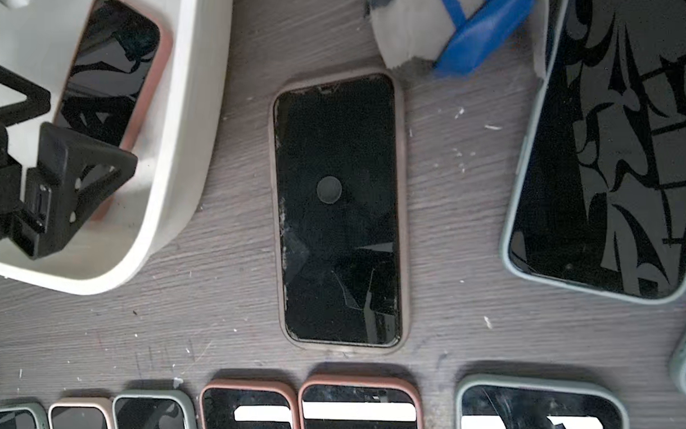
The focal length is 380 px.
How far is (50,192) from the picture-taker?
0.565 ft

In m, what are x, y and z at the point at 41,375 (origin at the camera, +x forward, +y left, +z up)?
(0.315, 0.295, -0.147)

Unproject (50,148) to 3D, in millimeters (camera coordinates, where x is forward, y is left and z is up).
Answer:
(173, 150, 32)

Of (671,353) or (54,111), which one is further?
(54,111)

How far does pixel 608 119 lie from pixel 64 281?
0.294 m

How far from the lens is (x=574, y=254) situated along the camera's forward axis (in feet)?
0.679

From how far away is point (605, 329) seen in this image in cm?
21.2

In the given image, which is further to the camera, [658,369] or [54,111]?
[54,111]

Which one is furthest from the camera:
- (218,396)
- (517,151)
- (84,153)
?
(218,396)

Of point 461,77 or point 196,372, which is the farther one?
point 196,372

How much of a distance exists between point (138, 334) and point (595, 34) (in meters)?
0.337

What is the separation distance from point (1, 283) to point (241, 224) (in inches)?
11.25

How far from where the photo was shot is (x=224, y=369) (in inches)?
10.52

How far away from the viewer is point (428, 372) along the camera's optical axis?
0.232 metres

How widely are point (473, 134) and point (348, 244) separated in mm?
87

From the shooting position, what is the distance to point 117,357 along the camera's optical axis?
0.290m

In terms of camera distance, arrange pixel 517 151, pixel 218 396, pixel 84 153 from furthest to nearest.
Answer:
1. pixel 218 396
2. pixel 517 151
3. pixel 84 153

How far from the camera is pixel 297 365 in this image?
0.828 ft

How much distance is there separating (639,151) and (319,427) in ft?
0.720

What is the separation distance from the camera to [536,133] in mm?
210

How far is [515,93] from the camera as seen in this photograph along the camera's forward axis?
0.216 m

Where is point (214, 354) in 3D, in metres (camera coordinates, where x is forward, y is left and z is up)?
(0.268, 0.098, -0.099)

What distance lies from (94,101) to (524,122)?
286 millimetres
